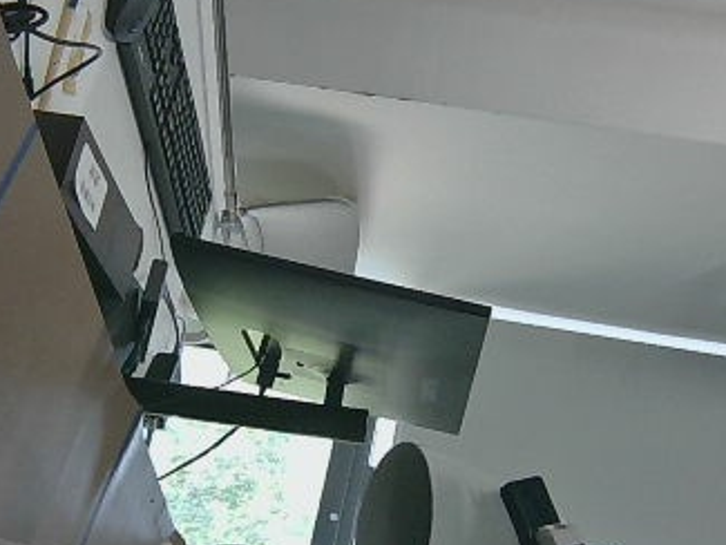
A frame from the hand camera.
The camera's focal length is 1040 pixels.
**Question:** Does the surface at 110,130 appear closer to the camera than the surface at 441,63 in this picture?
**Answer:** Yes

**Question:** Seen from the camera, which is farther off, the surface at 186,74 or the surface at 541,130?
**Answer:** The surface at 541,130

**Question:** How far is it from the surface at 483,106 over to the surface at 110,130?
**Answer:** Approx. 1.32 m

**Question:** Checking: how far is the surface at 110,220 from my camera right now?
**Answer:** Approx. 1.03 m

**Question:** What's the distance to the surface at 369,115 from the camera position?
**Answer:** Approx. 2.43 m

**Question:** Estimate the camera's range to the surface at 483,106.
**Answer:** Approx. 2.36 m

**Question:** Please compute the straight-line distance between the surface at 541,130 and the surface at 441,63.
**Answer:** Approx. 0.28 m

